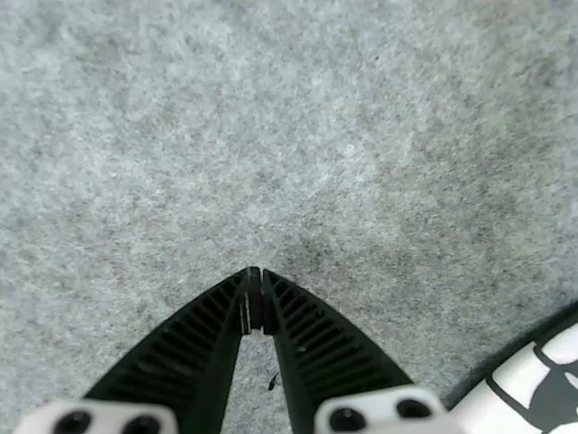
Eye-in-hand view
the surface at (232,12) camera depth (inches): 4.4
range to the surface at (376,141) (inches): 5.0
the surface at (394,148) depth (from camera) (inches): 5.0
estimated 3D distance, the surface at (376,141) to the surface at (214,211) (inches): 2.2
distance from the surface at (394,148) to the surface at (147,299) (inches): 3.8
